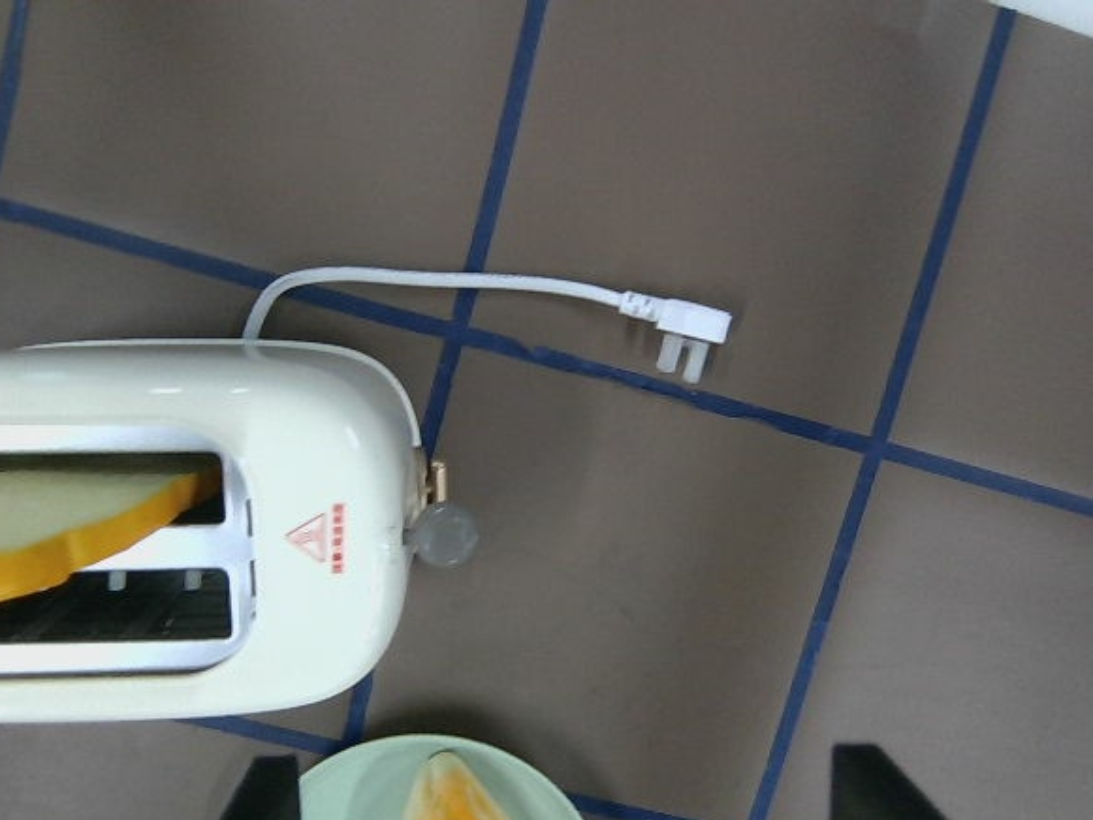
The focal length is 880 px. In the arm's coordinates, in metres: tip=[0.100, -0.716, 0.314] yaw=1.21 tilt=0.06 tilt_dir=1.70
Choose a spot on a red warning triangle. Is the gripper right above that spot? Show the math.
Red warning triangle: pixel (309, 536)
Where the gripper would land: (486, 513)
Error right in the image ≈ -0.069 m
Error up in the image ≈ 0.018 m (measured in the arm's xy plane; from this camera angle, the point appears below the landing spot)
Image right, in the arm's axes = (cos(yaw), sin(yaw)) = (cos(1.21), sin(1.21)) = (0.353, 0.936)
Image up, in the arm's axes = (-sin(yaw), cos(yaw)) = (-0.936, 0.353)
Move = error right · image right + error up · image up = -0.069 · (0.353, 0.936) + 0.018 · (-0.936, 0.353) = (-0.041, -0.058) m
Target = tip + move = (0.100, -0.716) + (-0.041, -0.058) = (0.059, -0.774) m
Length of the move = √((-0.041)² + (-0.058)²) = 0.071 m
Lined up (within 0.02 m)? 0.071 ≥ 0.02, so no
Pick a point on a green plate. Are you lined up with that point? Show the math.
Green plate: pixel (354, 794)
Where the gripper would land: (486, 513)
Error right in the image ≈ -0.075 m
Error up in the image ≈ -0.152 m
Image right, in the arm's axes = (cos(yaw), sin(yaw)) = (cos(1.21), sin(1.21)) = (0.353, 0.936)
Image up, in the arm's axes = (-sin(yaw), cos(yaw)) = (-0.936, 0.353)
Move = error right · image right + error up · image up = -0.075 · (0.353, 0.936) + (-0.152) · (-0.936, 0.353) = (0.116, -0.124) m
Target = tip + move = (0.100, -0.716) + (0.116, -0.124) = (0.216, -0.840) m
Length of the move = √(0.116² + (-0.124)²) = 0.170 m
Lined up (within 0.02 m)? 0.170 ≥ 0.02, so no
